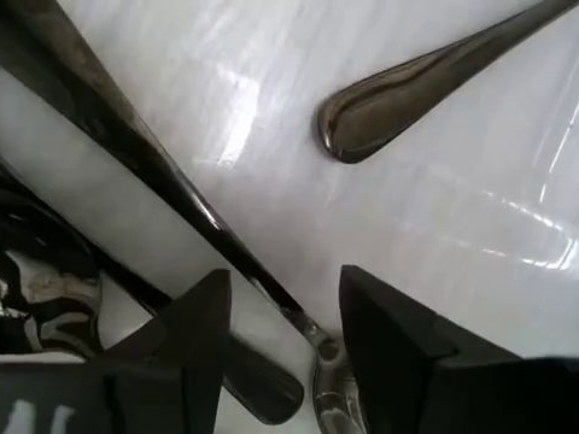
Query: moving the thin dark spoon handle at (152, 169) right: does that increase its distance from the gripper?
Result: nope
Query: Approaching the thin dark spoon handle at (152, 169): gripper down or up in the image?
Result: up
